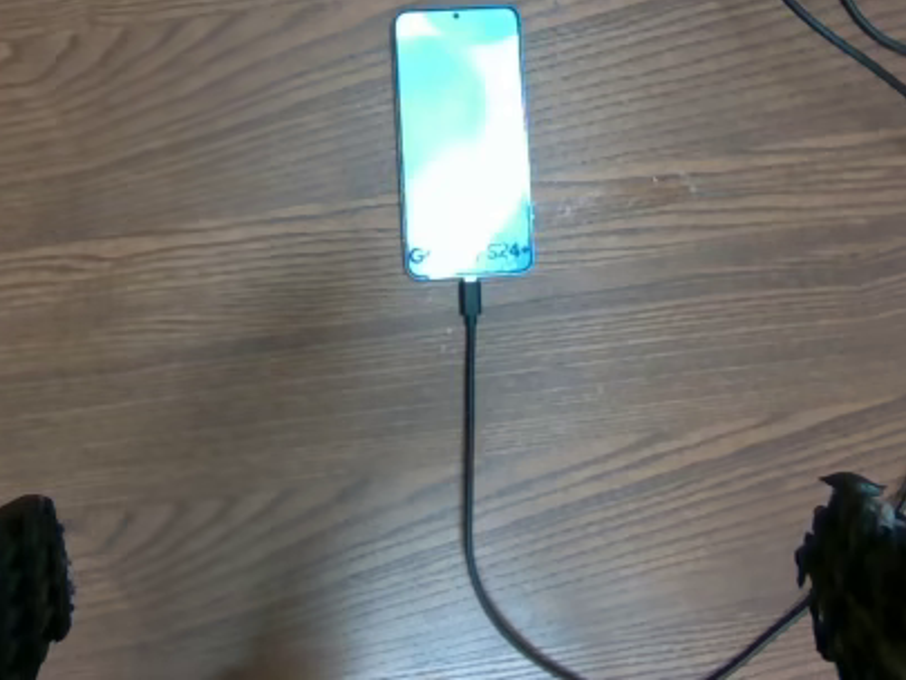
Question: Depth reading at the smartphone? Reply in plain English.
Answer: It's roughly 42.5cm from the lens.

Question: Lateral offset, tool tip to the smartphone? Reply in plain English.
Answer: From here, 2.7cm right.

